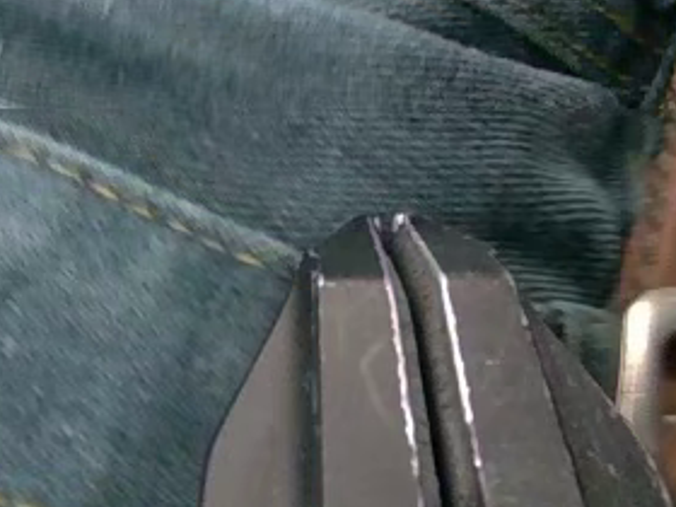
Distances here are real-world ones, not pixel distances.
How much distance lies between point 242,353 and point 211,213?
0.015 metres

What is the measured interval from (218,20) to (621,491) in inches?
2.67

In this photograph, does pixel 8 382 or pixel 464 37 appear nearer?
pixel 8 382

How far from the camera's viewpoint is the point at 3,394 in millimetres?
84

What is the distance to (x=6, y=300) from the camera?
0.086 meters

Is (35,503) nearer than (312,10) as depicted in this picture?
Yes

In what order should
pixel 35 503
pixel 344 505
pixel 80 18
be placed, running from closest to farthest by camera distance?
pixel 344 505, pixel 35 503, pixel 80 18

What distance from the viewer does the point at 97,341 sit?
8.8 cm

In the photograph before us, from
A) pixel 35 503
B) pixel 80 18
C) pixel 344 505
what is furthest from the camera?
pixel 80 18

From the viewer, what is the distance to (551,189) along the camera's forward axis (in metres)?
0.111

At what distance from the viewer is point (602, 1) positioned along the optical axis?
12.2 cm

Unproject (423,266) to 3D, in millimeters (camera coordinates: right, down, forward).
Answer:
(7, 1, 78)

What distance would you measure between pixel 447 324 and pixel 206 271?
0.032m

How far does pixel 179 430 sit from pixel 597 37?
0.238 ft

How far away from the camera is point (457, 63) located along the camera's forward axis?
110 mm

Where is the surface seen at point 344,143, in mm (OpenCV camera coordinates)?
(1, -12, 105)

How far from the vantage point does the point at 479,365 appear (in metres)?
0.069

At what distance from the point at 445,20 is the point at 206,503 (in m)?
0.073

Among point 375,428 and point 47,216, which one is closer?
point 375,428

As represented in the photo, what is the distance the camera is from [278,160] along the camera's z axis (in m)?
0.103

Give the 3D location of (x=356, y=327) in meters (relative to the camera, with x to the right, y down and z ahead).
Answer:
(0.001, 0.005, 0.071)

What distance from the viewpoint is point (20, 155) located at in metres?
0.093

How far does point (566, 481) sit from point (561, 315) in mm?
34
